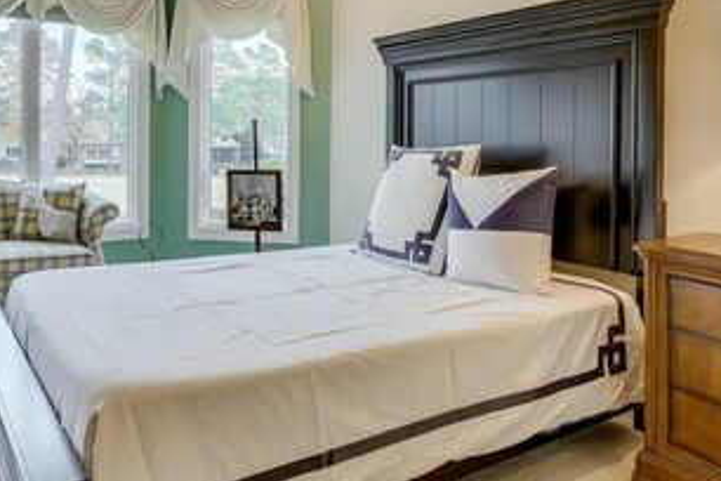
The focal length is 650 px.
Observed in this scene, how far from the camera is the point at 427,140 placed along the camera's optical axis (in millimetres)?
3576

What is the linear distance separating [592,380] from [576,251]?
681 mm

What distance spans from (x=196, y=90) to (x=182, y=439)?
3.56 meters

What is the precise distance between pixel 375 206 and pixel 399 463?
4.84 feet

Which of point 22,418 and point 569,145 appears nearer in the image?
point 22,418

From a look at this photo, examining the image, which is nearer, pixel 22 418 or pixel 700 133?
pixel 22 418

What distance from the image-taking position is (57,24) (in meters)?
4.29

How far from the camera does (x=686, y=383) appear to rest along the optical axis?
2137mm

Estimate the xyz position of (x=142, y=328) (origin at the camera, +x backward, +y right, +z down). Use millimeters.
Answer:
(-1929, -641, 248)

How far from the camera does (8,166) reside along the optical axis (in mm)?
4288

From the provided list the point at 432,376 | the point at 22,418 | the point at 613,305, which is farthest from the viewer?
the point at 613,305

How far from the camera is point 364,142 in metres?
4.13

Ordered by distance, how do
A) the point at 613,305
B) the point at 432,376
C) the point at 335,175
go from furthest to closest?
the point at 335,175
the point at 613,305
the point at 432,376

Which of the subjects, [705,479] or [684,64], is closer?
[705,479]

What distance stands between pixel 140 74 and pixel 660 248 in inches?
150

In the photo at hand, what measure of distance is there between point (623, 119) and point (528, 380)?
1160mm

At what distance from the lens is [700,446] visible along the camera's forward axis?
2123 mm

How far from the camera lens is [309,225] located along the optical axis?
179 inches

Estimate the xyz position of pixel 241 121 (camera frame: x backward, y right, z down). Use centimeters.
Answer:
(-464, -87, -88)

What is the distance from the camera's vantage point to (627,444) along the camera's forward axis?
2.67 m

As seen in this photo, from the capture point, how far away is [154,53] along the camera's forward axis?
14.7 feet

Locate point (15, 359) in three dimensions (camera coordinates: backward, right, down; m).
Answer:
(-2.01, -1.06, 0.35)

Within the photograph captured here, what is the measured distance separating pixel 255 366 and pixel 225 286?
847 mm
